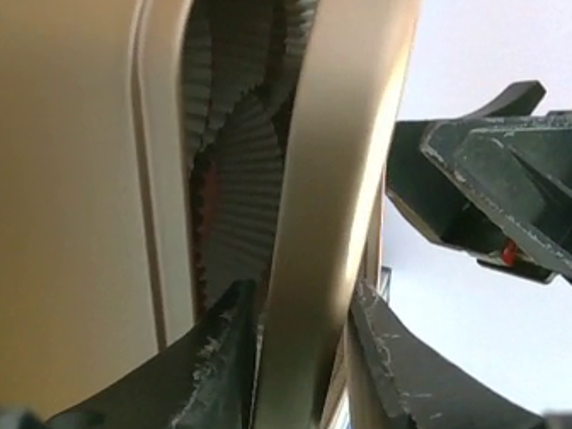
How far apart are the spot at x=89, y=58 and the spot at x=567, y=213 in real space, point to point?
20.5 centimetres
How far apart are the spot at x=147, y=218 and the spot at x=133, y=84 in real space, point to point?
2.6 centimetres
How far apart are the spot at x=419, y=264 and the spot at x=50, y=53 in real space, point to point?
63.3 centimetres
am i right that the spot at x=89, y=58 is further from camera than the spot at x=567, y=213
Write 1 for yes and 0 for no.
0
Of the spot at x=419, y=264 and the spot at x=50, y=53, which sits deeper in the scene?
The spot at x=419, y=264
